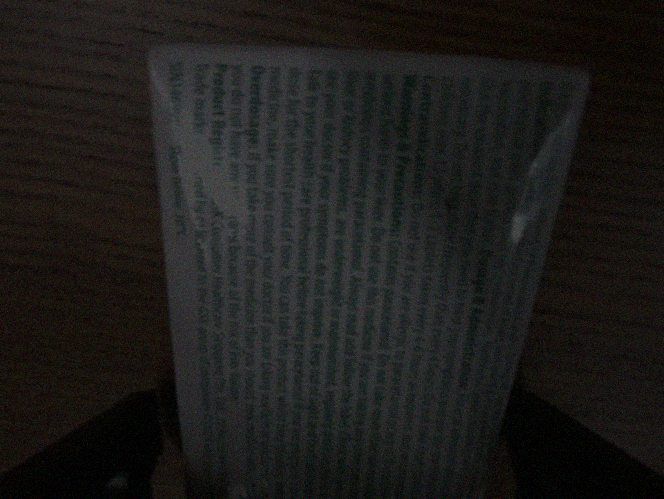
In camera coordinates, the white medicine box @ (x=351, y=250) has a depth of 2.3 inches.
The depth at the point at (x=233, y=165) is 2.3 inches.
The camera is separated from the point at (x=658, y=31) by 2.9 inches.
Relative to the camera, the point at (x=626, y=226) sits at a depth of 3.3 inches.
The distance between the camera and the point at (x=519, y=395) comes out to 3.6 inches.
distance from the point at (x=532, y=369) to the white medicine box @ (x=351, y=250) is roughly 2.3 inches
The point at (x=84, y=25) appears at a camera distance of 3.1 inches.
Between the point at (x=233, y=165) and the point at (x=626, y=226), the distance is 2.8 inches.
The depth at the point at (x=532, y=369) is 3.7 inches.
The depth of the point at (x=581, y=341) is 3.6 inches.
